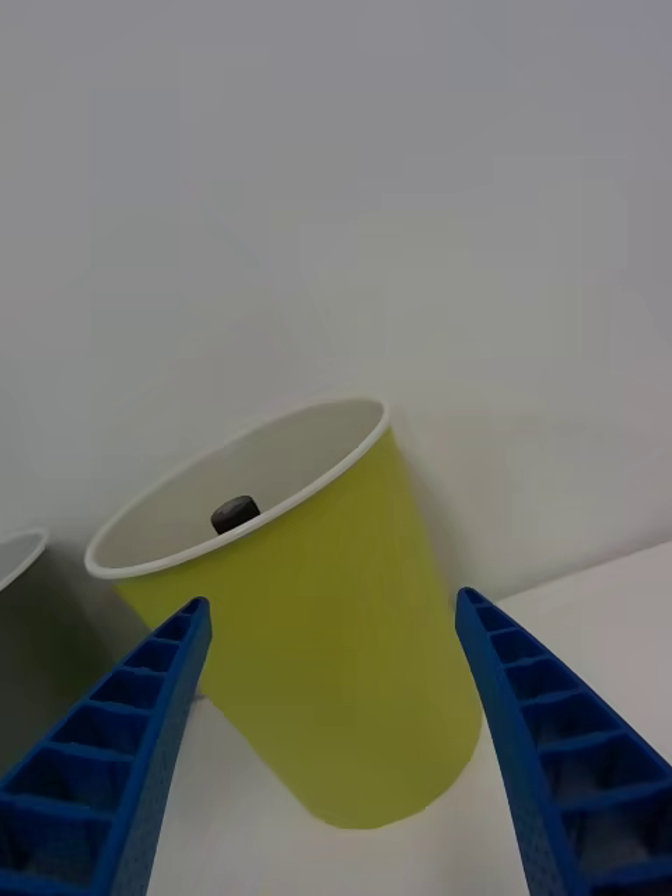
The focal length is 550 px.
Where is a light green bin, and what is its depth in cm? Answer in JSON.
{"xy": [343, 658], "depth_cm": 29.2}
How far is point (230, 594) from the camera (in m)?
0.264
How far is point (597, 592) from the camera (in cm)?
43.7
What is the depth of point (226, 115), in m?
0.353
